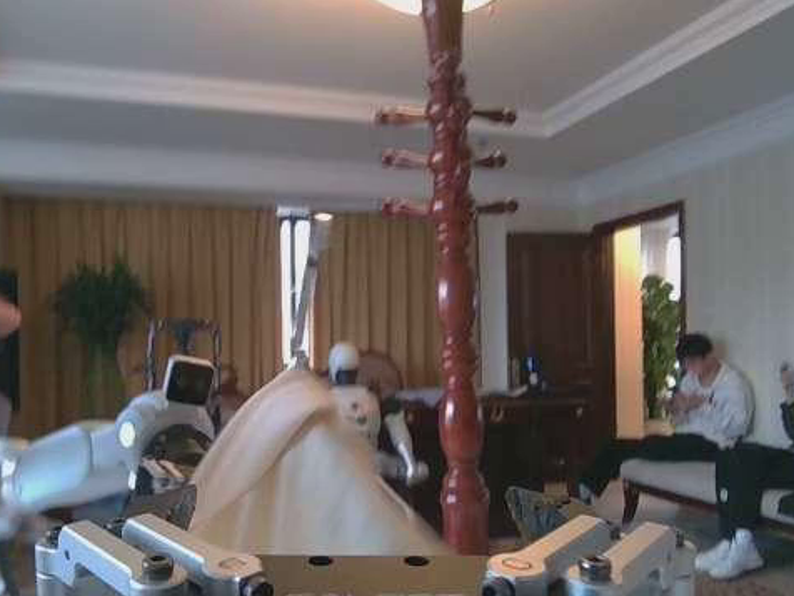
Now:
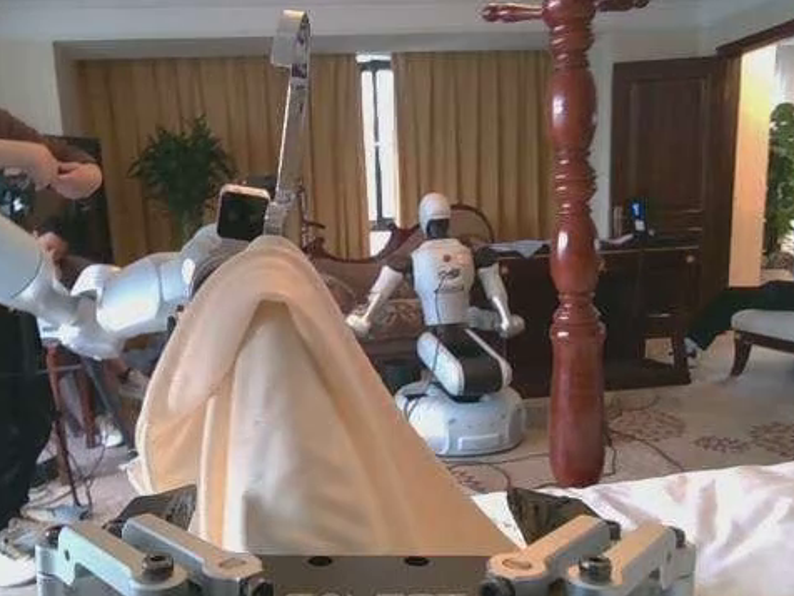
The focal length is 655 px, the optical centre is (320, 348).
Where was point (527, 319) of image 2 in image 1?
[432, 466]
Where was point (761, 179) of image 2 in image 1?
[638, 339]
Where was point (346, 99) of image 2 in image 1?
[265, 248]
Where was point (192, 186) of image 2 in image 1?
[109, 321]
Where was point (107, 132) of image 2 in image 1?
[26, 265]
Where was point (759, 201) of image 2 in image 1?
[638, 358]
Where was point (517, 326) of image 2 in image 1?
[422, 473]
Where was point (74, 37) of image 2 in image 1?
[2, 174]
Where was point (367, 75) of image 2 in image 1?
[286, 227]
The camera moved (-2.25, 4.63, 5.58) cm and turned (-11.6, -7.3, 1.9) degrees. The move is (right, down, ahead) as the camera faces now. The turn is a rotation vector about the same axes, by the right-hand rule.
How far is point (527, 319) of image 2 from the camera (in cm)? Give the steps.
Match in image 1: (432, 466)
Lens distortion: small
Corrected for the turn = (432, 466) rotated by (11.6, 7.3, -1.9) degrees = (520, 328)
Shift in y = 328 − 319 = 9 px, too small to triangulate
Depth by eye ≈ 344.2 cm
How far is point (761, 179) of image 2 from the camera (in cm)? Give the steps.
Match in image 1: (638, 339)
Lens distortion: small
Corrected for the turn = (638, 339) rotated by (11.6, 7.3, -1.9) degrees = (756, 185)
Shift in y = 185 − 179 = 6 px, too small to triangulate
Depth by eye ≈ 474.1 cm
